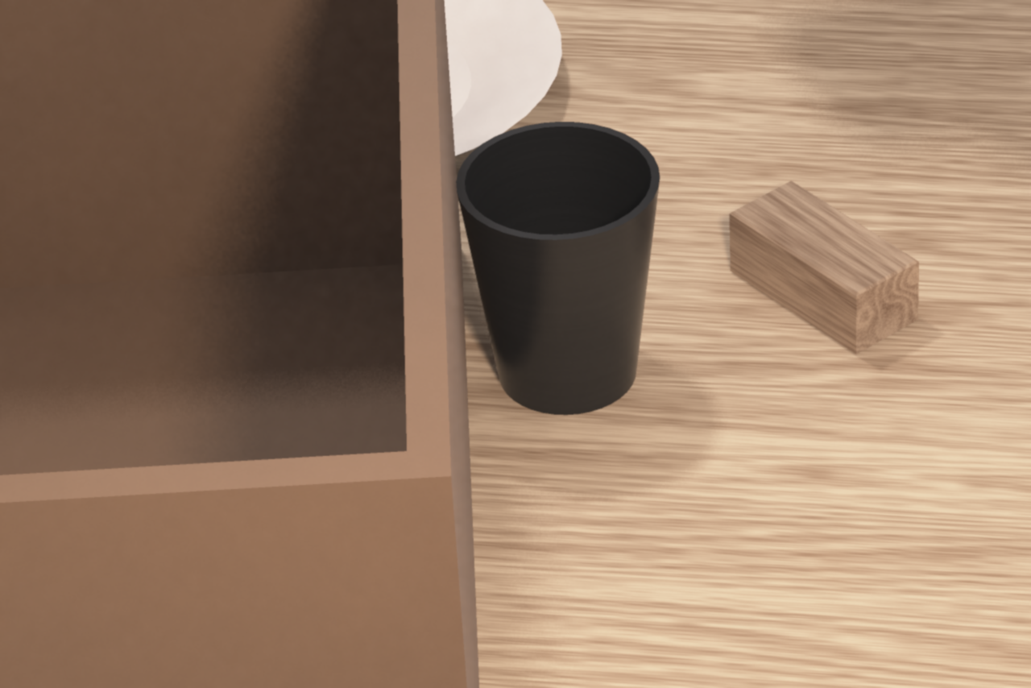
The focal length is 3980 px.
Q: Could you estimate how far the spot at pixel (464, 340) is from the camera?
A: From where the picture was taken, the spot at pixel (464, 340) is about 1.4 meters away.
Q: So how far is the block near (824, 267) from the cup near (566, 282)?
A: The estimated distance from the cup near (566, 282) to the block near (824, 267) is 0.1 meters.
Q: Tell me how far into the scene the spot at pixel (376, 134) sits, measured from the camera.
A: The camera's distance to the spot at pixel (376, 134) comes out to 1.4 meters.
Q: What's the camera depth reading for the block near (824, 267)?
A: The block near (824, 267) appears at a camera distance of 1.4 meters.
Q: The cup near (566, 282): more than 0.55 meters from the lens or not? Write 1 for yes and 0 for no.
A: 1
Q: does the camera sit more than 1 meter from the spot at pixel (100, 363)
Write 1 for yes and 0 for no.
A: 1
